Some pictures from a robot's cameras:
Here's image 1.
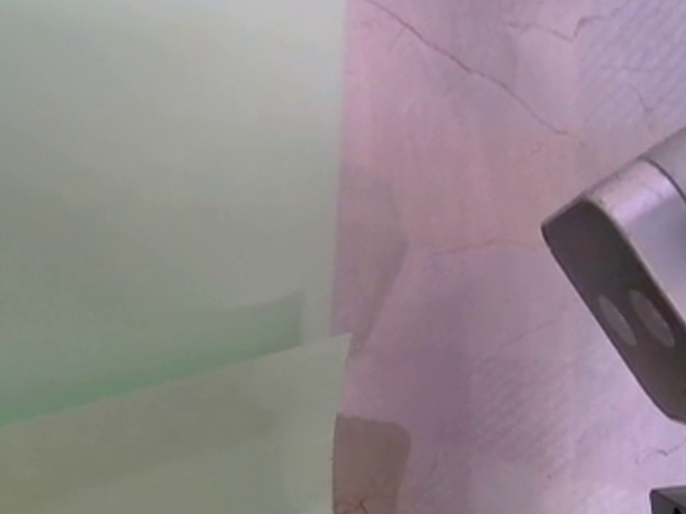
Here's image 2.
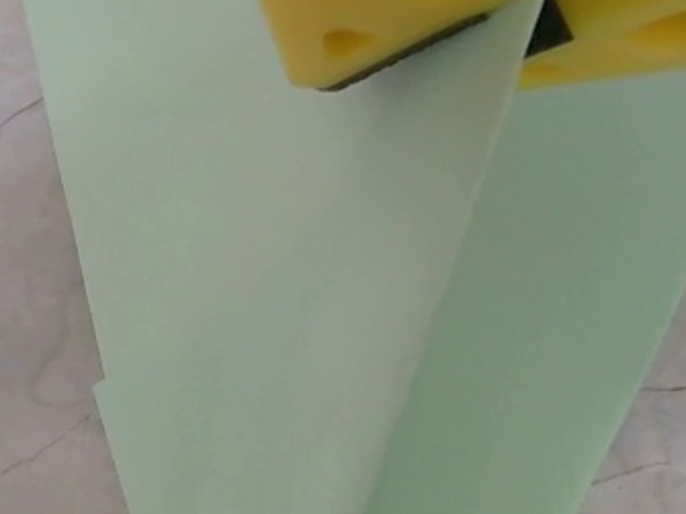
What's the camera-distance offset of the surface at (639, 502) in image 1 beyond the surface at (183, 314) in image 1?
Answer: I'd say 15.2 cm.
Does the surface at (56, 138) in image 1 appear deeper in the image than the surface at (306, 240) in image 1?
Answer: no
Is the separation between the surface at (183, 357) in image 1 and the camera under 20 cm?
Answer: yes
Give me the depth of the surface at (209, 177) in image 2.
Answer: Roughly 13.2 cm from the viewpoint.
